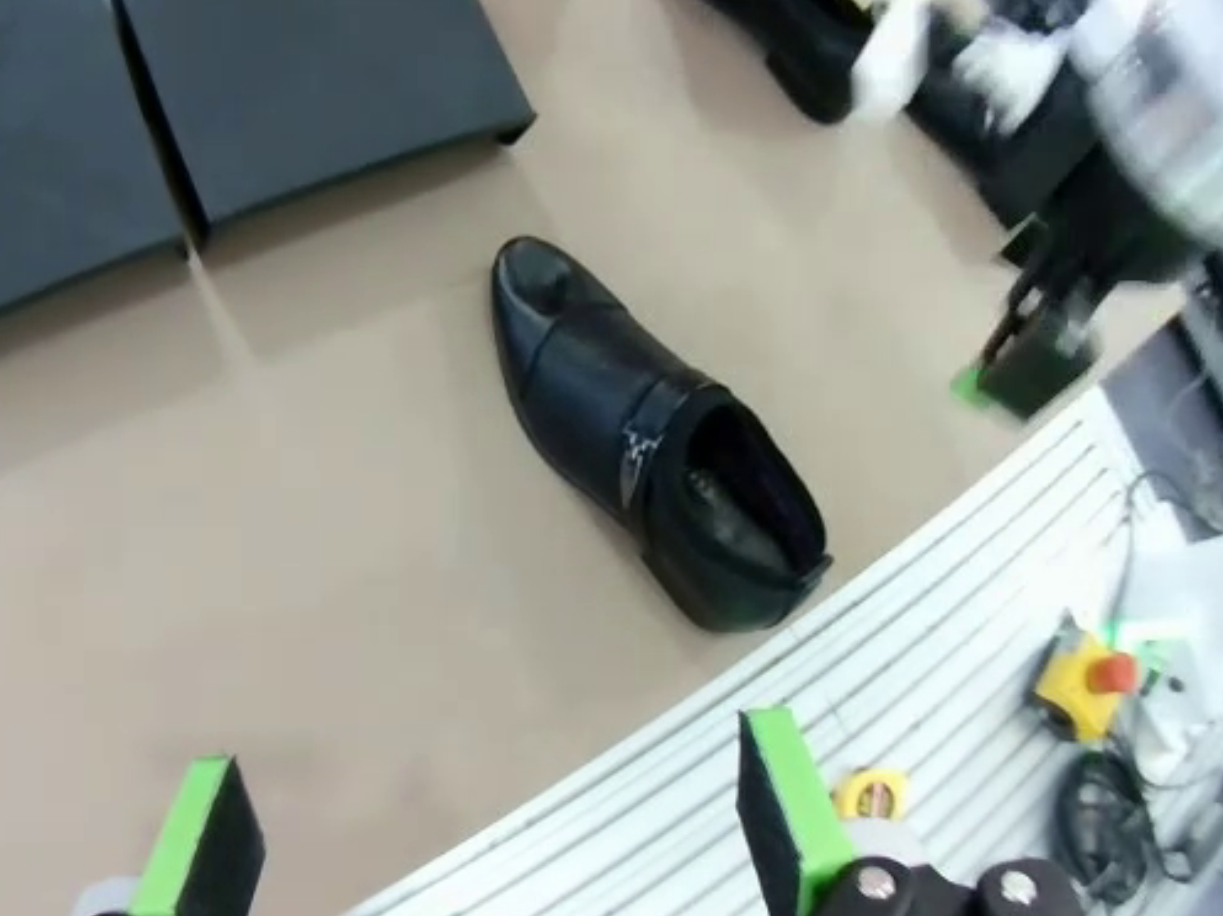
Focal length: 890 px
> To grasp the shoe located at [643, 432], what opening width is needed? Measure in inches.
3.8
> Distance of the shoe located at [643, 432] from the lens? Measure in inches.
18.3
